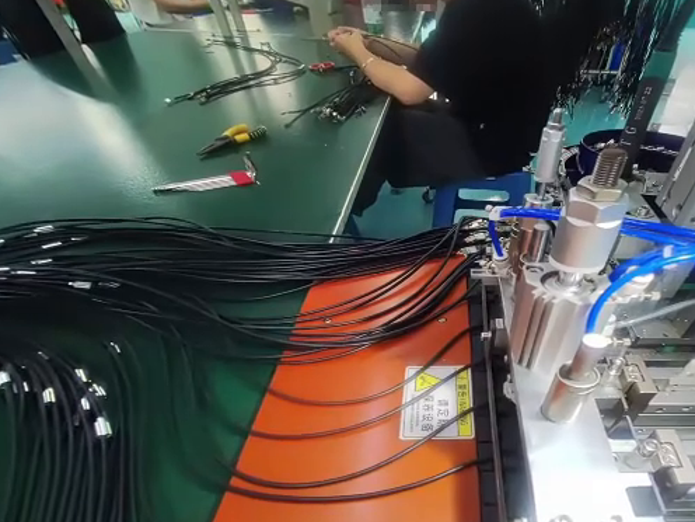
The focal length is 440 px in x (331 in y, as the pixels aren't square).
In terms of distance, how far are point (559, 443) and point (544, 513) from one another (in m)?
0.042

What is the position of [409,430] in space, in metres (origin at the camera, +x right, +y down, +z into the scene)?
(0.038, 0.149, 0.277)

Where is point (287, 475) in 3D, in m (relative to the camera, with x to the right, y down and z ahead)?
(-0.040, 0.174, 0.262)

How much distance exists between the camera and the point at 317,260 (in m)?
0.495

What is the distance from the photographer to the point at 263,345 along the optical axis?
15.11 inches

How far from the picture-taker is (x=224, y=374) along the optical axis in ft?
1.188

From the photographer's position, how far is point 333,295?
0.436 meters

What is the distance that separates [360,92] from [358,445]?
107.9 cm

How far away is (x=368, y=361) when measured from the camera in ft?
1.139

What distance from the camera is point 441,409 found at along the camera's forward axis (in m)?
0.288

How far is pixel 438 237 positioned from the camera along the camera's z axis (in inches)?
19.36

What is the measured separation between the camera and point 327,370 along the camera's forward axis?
1.135 feet

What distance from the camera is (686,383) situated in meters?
0.244

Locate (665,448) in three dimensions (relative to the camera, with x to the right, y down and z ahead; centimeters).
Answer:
(16.5, 12.8, 18.3)
